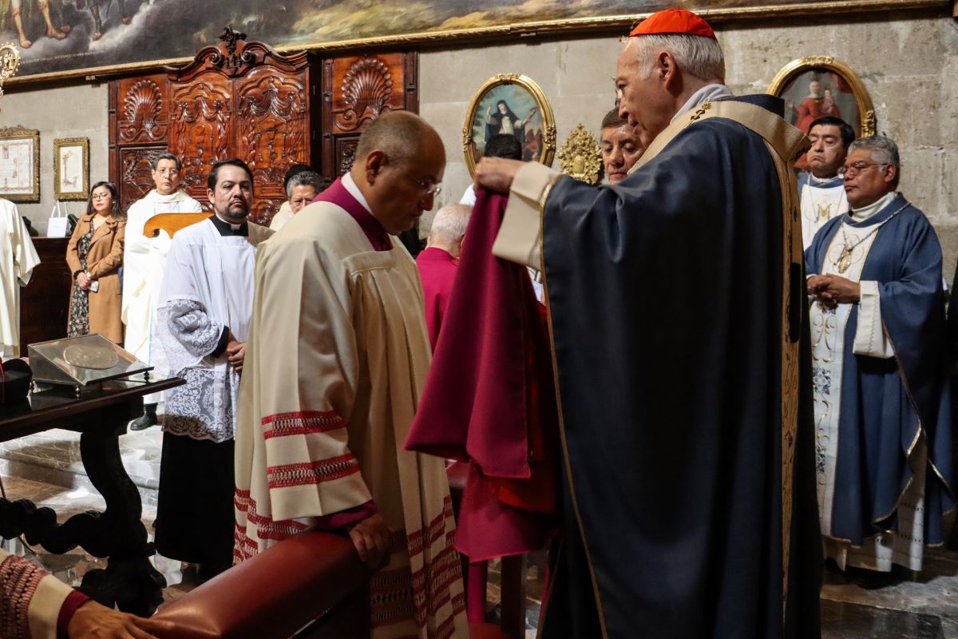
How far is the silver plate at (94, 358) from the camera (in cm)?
328.1
